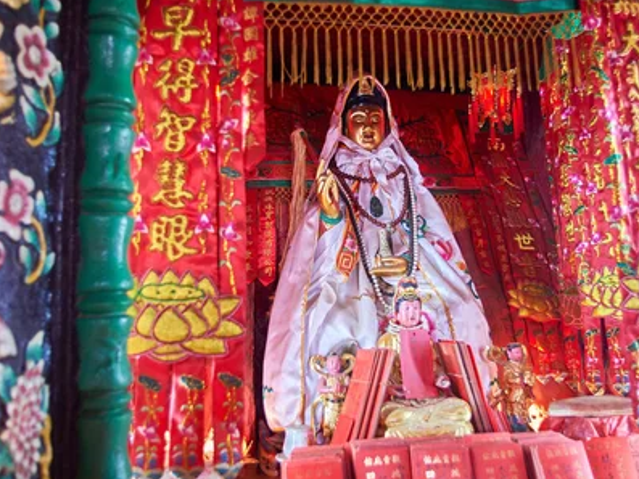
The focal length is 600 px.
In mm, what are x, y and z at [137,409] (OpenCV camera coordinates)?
(-891, 833, 2977)

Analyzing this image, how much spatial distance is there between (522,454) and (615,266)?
1452 mm

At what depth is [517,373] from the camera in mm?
3240

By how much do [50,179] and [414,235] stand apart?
9.20ft

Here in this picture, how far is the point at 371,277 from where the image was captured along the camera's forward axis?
3.69 m

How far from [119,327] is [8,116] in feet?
1.65

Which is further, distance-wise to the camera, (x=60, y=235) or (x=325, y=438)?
(x=325, y=438)

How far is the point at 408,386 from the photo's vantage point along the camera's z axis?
3.14 meters

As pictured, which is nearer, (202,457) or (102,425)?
(102,425)

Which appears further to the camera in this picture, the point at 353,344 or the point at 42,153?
the point at 353,344

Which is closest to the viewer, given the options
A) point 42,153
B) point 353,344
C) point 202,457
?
point 42,153

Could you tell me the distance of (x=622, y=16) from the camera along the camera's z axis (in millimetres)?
3485

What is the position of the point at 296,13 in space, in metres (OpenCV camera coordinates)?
(-0.14, -1.38, 3.63)

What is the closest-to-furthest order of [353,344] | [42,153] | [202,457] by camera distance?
1. [42,153]
2. [202,457]
3. [353,344]

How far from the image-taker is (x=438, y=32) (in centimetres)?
373

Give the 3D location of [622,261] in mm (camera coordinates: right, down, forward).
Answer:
(1702, 122, 3301)

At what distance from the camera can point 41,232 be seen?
116 cm

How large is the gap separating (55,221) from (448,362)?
2461 millimetres

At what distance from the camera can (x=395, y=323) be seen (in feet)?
11.2

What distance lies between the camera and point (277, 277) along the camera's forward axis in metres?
4.39

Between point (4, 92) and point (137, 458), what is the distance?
229 cm

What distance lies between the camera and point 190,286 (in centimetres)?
302

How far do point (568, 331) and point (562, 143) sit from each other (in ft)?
4.49
